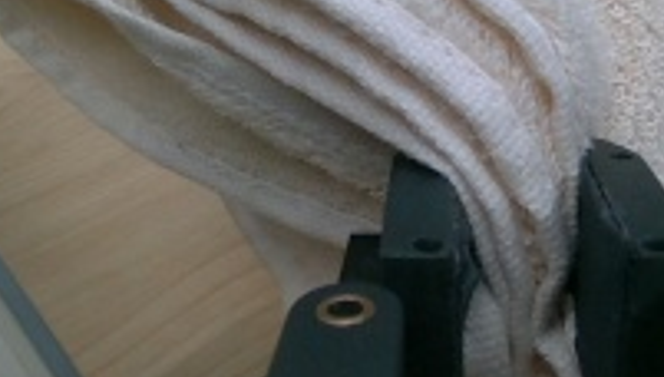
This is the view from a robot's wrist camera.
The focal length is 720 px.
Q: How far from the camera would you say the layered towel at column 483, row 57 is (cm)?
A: 9.1 cm
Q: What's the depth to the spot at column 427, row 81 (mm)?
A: 88 mm
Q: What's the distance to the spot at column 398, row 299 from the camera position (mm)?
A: 70 mm
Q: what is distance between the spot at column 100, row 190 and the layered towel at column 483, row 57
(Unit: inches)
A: 10.6 in
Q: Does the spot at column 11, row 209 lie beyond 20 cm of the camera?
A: yes
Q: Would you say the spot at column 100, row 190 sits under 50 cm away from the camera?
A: yes
